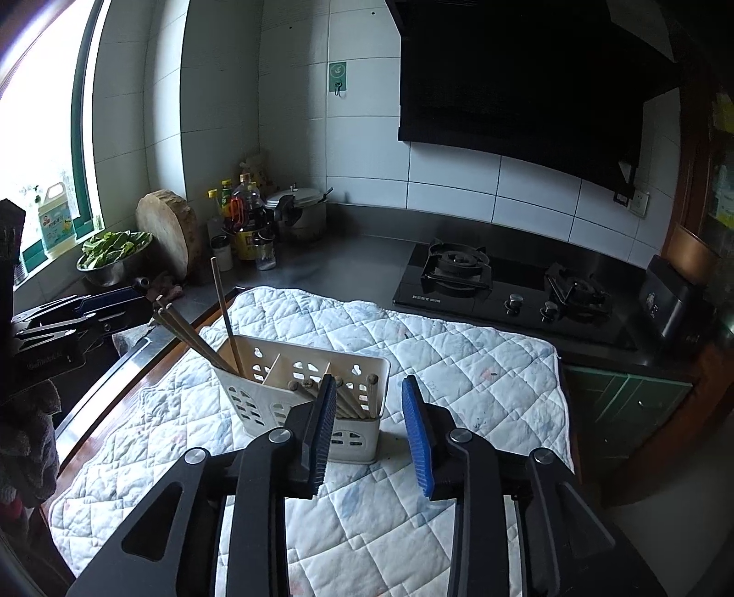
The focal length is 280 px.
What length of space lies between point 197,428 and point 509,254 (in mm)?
1076

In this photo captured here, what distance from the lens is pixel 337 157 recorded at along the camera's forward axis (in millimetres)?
976

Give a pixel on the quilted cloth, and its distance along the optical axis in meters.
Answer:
[458,358], 0.497 meters

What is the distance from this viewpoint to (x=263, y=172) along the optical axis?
1045 mm

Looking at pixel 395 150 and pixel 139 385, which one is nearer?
pixel 139 385

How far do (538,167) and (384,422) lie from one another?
3.165ft

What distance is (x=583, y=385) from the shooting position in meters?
0.56

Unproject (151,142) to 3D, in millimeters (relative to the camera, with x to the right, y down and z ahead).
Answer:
(-787, -627, 667)

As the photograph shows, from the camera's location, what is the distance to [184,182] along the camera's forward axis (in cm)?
72.2

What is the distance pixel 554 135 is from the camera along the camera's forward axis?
0.63 metres

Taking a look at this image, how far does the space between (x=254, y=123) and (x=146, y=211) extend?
60.2 cm

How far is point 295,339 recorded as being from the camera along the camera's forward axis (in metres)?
0.54

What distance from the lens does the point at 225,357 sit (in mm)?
300

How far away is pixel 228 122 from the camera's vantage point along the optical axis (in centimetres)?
80.2

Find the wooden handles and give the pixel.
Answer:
(339, 395)

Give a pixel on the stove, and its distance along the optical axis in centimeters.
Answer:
(505,284), 79.9 centimeters

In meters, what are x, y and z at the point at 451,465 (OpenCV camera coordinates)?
(0.026, 0.047, 0.075)

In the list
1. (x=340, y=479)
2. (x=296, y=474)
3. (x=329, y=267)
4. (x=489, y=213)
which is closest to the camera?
(x=296, y=474)

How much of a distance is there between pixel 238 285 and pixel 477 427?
699 mm

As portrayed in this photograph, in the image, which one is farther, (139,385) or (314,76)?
(314,76)

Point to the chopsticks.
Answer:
[192, 335]
